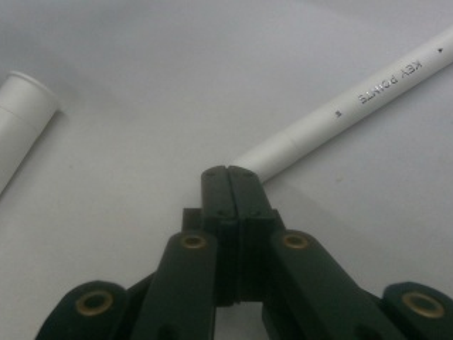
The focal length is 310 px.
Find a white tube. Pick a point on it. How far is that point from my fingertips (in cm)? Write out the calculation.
Where the fingertips would meet: pixel (223, 193), depth ≈ 11.2 cm
White tube: pixel (337, 115), depth ≈ 11.8 cm
Ahead = object depth - fingertip depth = 11.8 - 11.2 = 0.6 cm
Right of the fingertips ≈ 4.5 cm
Down from the fingertips ≈ -3.0 cm
Straight-line distance = √(ahead² + right² + down²) = √(0.6² + 4.5² + (-3.0)²) = 5.4 cm
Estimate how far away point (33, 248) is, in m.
0.124
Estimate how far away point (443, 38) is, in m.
0.126
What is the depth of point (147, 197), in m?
0.125
